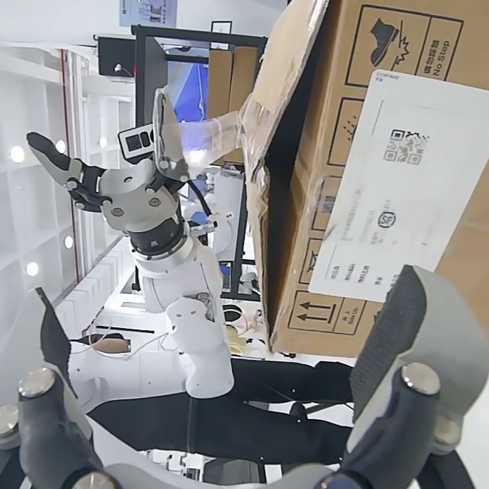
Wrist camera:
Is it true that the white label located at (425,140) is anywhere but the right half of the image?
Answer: no
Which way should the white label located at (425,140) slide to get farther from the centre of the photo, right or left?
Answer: right
